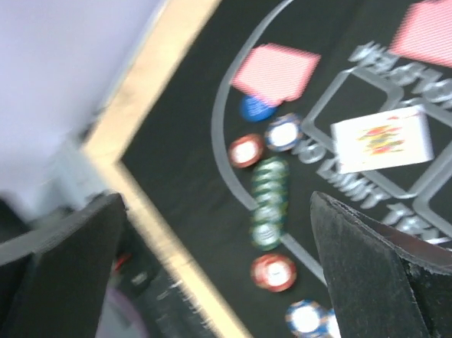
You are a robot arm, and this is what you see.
Input: how wide would u say the playing card at pixel column 383, row 141 is
I need it in millimetres. A rough figure will do. Leave out the unit.
Output: 62
